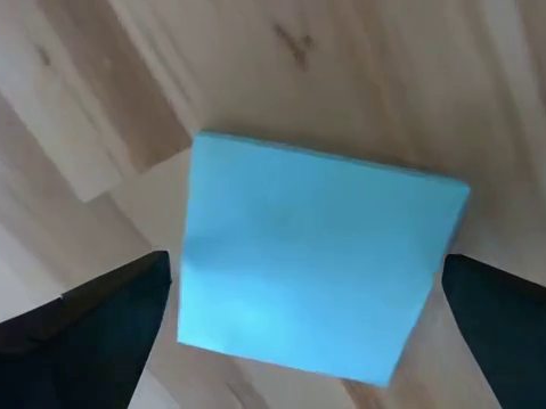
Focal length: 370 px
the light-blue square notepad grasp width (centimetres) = 7.7
